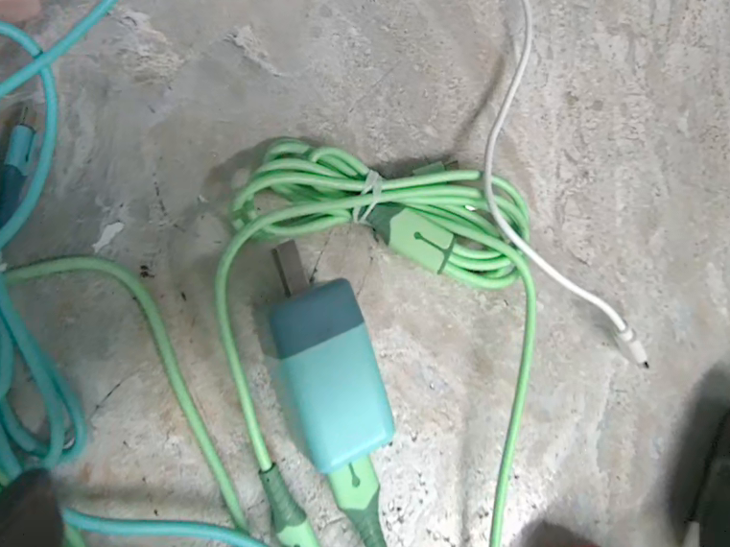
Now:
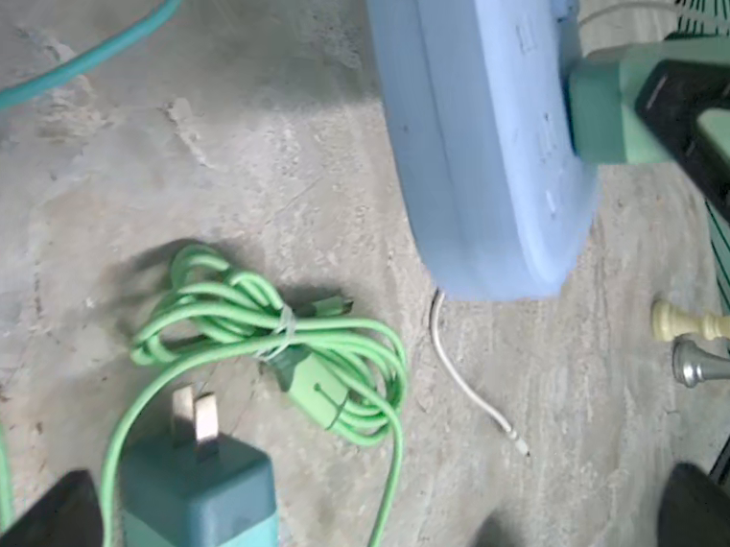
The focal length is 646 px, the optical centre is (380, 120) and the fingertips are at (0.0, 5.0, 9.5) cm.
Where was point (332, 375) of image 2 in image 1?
[433, 224]
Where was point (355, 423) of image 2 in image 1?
[470, 265]
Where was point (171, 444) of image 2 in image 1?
[285, 294]
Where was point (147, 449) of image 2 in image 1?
[270, 303]
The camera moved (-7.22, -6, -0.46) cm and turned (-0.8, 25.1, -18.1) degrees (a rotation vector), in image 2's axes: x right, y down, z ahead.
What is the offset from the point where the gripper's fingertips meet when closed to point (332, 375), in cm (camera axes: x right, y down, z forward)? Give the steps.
Match in image 1: (433, 224)
Lens distortion: small
With the camera's turn undone = (433, 224) rotated by (0.8, -25.1, 18.1) degrees = (107, 187)
Disparity in x = 107 - 332 = -225 px
Pixels from centre = 107 - 380 = -273 px
Depth = (focal length · move right - pixels from centre · move ahead) / disparity = (646 · (-7.22) - (-273) · (-0.46)) / (-225) = (-4664.12 - 125.58) / (-225) = -4789.7 / (-225) = 21.3 cm
Right of the camera ≈ -1.6 cm
Down from the camera ≈ 7.9 cm
From the fingertips = (right, down, depth) - fingertips = (-1.6, 7.9, 21.3) - (0.0, 5.0, 9.5) = (-1.6, 2.9, 11.8) cm
Between the fingers? no
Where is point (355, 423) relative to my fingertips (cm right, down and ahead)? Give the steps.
Match in image 1: (470, 265)
Lens distortion: small
With the camera's turn undone = (470, 265) rotated by (0.8, -25.1, 18.1) degrees = (133, 238)
Disparity in x = 133 - 355 = -222 px
Pixels from centre = 133 - 380 = -247 px
Depth = (focal length · move right - pixels from centre · move ahead) / disparity = (646 · (-7.22) - (-247) · (-0.46)) / (-222) = (-4664.12 - 113.62) / (-222) = -4777.74 / (-222) = 21.5 cm
Right of the camera ≈ -0.8 cm
Down from the camera ≈ 9.4 cm
From the fingertips = (right, down, depth) - fingertips = (-0.8, 9.4, 21.5) - (0.0, 5.0, 9.5) = (-0.8, 4.4, 12.0) cm
Between the fingers? no
